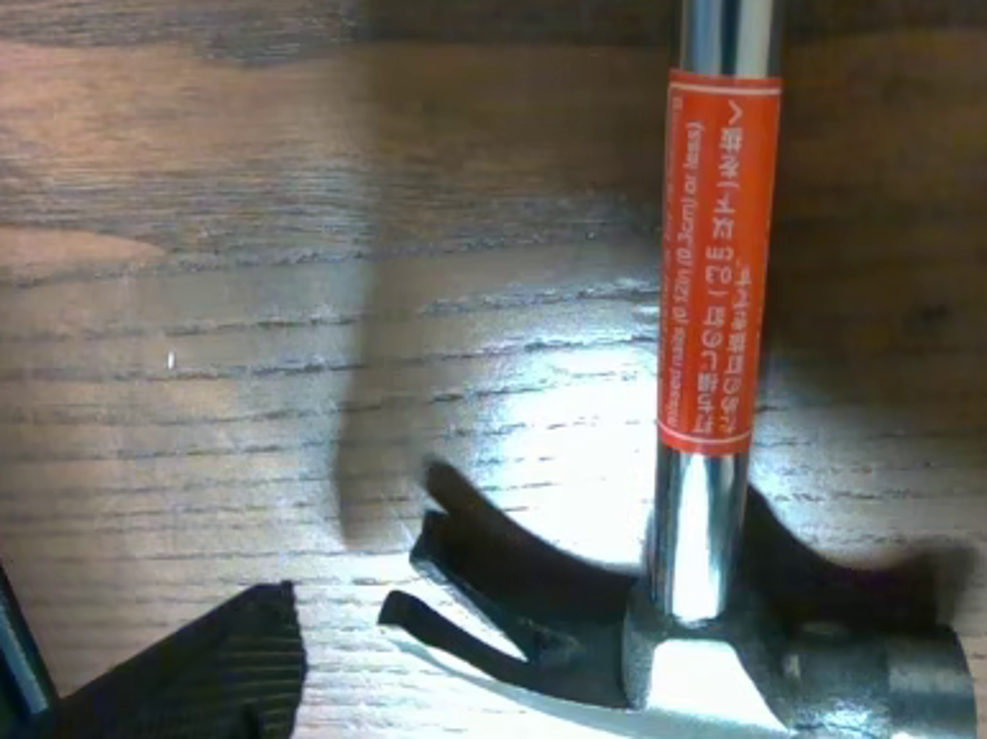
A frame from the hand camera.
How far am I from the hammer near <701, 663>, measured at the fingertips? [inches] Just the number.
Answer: 0.4
